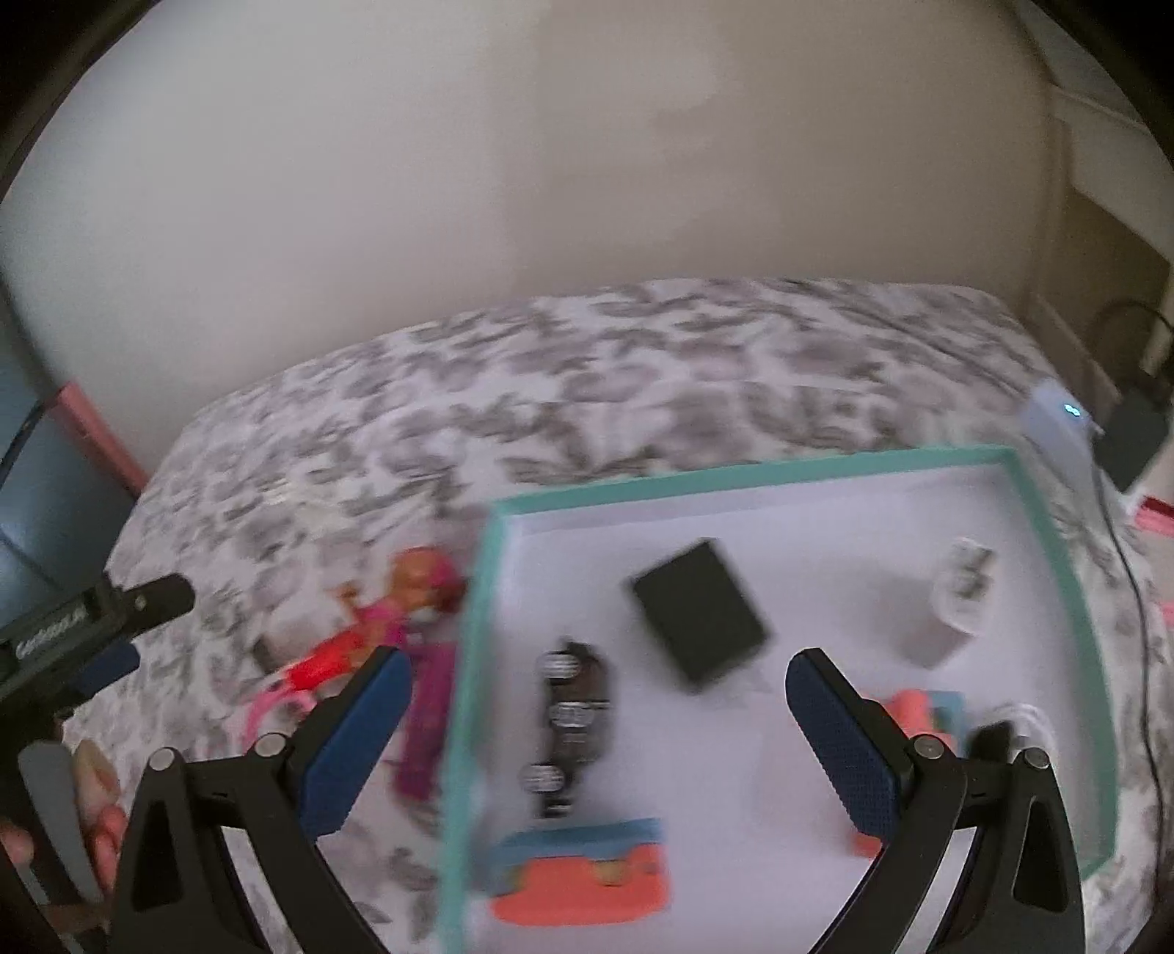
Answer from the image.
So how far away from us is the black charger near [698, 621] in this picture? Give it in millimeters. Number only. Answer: 166
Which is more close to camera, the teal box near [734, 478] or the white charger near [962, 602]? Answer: white charger
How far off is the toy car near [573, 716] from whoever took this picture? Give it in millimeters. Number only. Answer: 153
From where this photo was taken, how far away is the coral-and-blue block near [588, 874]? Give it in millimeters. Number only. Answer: 123
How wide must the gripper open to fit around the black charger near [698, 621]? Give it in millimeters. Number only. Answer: 40
